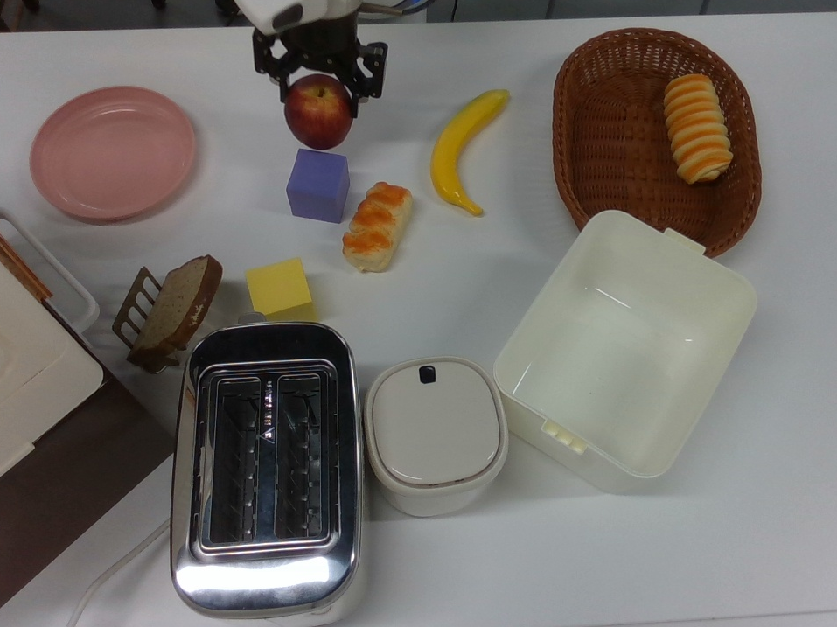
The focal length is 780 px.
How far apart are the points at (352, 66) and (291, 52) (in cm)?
7.0
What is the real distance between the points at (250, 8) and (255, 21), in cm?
1.2
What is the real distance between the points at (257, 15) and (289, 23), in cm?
3.2
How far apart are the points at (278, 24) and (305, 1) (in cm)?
3.4
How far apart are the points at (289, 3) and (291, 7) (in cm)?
0.5
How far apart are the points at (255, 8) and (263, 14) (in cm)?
1.0
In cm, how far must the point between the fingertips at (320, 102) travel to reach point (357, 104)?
4.9
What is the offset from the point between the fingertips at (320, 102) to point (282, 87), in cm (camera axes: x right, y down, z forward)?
-4.0, -0.9, -3.0
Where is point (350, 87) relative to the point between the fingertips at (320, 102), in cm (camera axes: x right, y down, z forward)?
4.1, -0.5, -4.9
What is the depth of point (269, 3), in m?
0.714
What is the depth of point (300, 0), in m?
0.717
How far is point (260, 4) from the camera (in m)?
0.714
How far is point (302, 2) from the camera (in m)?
0.720
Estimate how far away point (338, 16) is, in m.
0.771
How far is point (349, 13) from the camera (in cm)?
77.5
